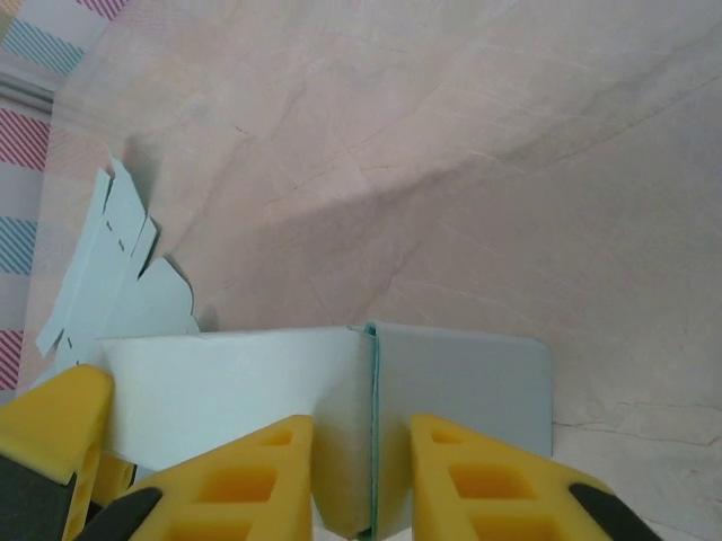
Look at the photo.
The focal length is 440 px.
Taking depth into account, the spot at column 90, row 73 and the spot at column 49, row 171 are 0.169 meters apart.
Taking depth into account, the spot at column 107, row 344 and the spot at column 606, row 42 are 0.220 meters apart.
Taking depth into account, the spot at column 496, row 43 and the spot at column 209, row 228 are 0.229 meters apart.
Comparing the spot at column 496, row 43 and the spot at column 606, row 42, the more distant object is the spot at column 496, row 43.
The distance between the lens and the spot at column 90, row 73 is 0.582 meters.
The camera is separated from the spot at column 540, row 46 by 0.179 meters.
